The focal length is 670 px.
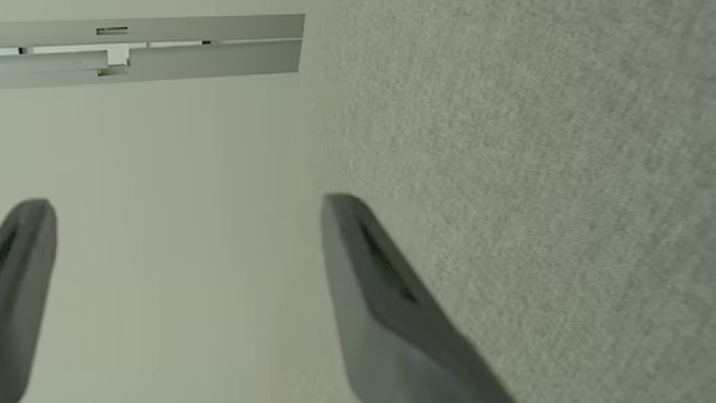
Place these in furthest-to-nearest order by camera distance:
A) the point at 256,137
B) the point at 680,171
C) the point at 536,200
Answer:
the point at 256,137, the point at 536,200, the point at 680,171

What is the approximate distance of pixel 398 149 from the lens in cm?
28.2

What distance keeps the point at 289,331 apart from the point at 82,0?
0.45 meters

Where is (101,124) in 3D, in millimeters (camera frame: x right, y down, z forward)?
(-311, -95, 784)

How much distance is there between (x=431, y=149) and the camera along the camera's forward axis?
25.6 cm

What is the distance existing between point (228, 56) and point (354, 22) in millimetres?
500

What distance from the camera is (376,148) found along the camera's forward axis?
0.999 ft

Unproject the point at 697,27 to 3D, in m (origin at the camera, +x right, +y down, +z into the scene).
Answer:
(0.066, -0.035, 0.154)

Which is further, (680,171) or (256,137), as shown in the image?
(256,137)

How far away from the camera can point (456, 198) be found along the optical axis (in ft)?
0.80

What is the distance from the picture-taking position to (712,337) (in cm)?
16.2

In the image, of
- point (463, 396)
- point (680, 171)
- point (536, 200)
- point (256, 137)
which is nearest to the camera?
point (463, 396)

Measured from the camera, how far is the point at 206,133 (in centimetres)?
84.1

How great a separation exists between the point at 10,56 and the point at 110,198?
0.23m

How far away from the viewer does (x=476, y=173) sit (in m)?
0.23

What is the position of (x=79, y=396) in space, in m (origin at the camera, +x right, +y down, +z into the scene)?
(-0.444, 0.325, 1.039)

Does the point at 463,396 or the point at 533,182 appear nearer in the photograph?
the point at 463,396

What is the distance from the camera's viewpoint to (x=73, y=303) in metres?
0.93

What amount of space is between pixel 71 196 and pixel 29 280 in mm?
803

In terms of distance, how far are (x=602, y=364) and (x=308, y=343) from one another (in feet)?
0.89

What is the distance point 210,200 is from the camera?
900mm

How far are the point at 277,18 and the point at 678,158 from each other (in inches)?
26.40
